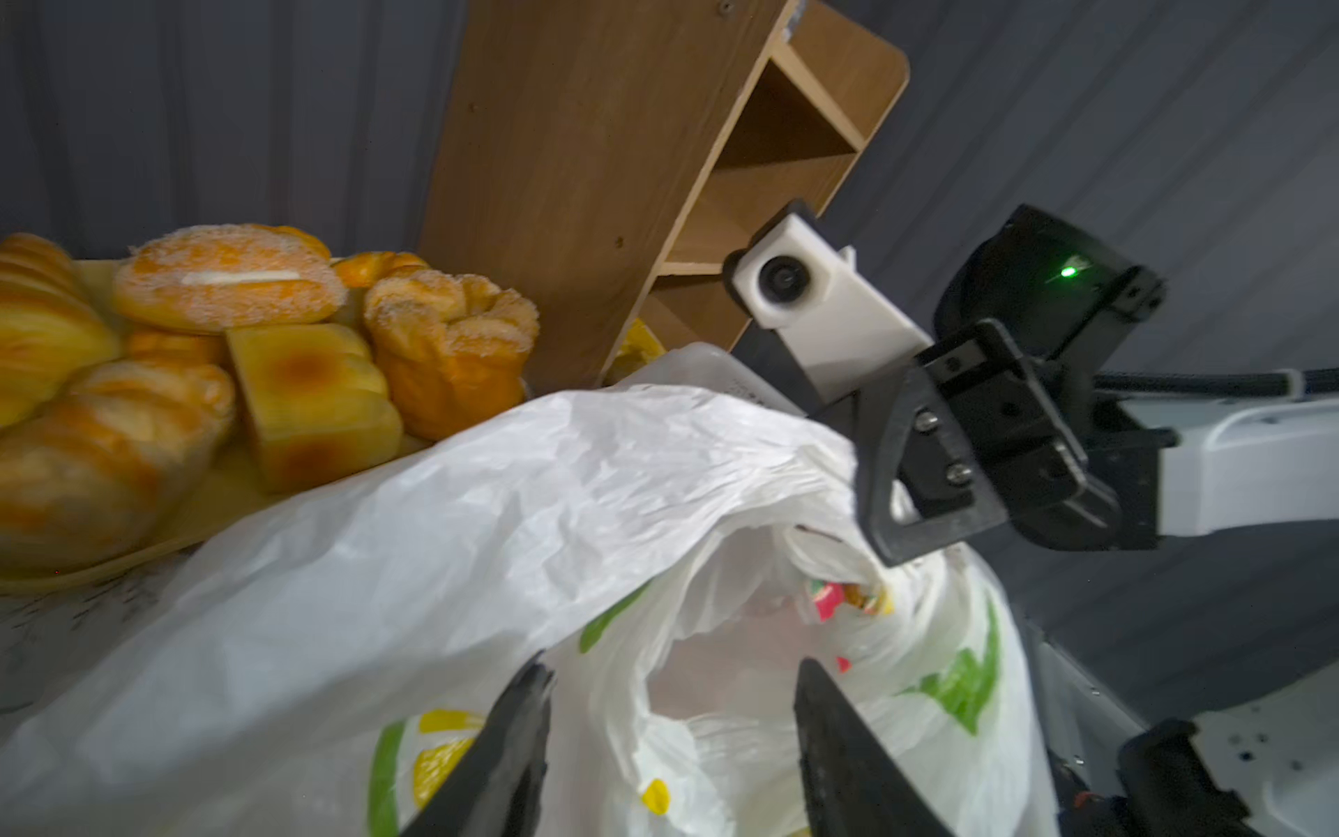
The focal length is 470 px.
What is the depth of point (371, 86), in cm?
37.6
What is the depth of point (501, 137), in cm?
40.6
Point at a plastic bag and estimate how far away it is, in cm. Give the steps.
Pixel: (634, 533)
Edges: (151, 613), (1007, 610)
Apparent size = √((1007 - 151)² + (613 - 610)²) = 856 px
Physical size ≈ 22.8 cm
Depth = focal length × physical size / apparent size = 470 × 22.8 / 856 = 12.5 cm
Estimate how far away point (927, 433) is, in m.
0.176
